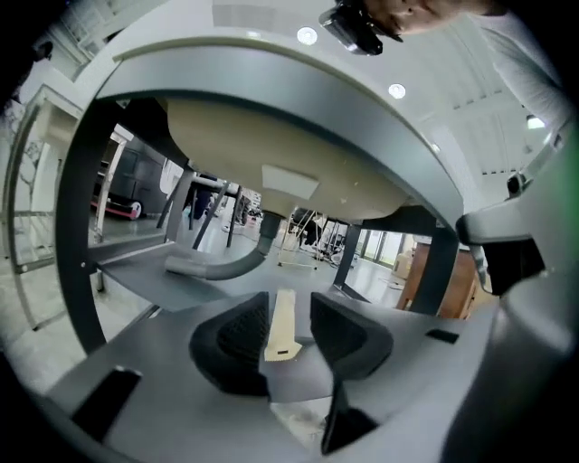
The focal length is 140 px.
Comparing how far point <381, 210> and point <225, 148> are from the camera, the nearer is point <225, 148>.
Measured from the camera, the closer of point <267, 118> and point <320, 230> is point <267, 118>.
Comparing how far point <358, 133> and point <242, 235> are from the camera, the farther is point <242, 235>.
